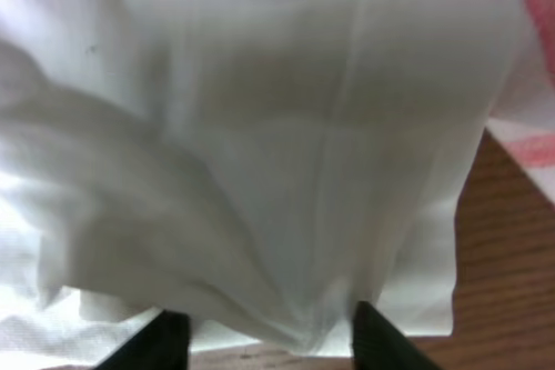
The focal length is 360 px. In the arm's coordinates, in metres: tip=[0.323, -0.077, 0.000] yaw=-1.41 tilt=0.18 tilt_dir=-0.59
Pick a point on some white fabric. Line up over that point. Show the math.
White fabric: pixel (198, 155)
Going straight down, the gripper lands at: (271, 330)
Offset right in the image: about -0.016 m
Offset up in the image: about 0.047 m
Image right, in the arm's axes = (cos(yaw), sin(yaw)) = (cos(-1.41), sin(-1.41)) = (0.160, -0.987)
Image up, in the arm's axes = (-sin(yaw), cos(yaw)) = (0.987, 0.160)
Move = offset right * image right + offset up * image up = -0.016 * (0.160, -0.987) + 0.047 * (0.987, 0.160) = (0.044, 0.023) m
Target = tip + move = (0.323, -0.077) + (0.044, 0.023) = (0.367, -0.054) m
Distance to move = sqrt(0.044^2 + 0.023^2) = 0.050 m
Already lined up (within 0.02 m)? 0.050 >= 0.02, so no
